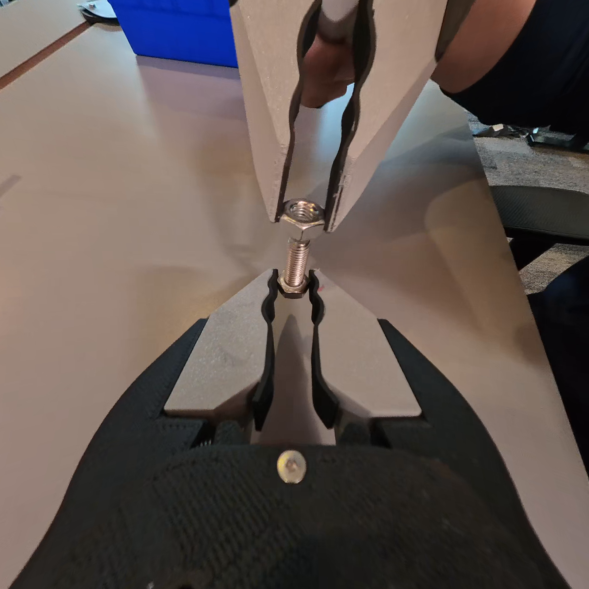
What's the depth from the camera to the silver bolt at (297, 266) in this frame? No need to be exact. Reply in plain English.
Measured from the camera, the silver bolt at (297, 266) is 11cm away.

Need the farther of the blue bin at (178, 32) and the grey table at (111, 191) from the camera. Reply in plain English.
Of the blue bin at (178, 32) and the grey table at (111, 191), the more distant from the viewpoint is the blue bin.

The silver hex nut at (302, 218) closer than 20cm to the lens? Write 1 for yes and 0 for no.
1

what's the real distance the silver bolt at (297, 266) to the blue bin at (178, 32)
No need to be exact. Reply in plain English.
Between the silver bolt at (297, 266) and the blue bin at (178, 32), the distance is 43cm.

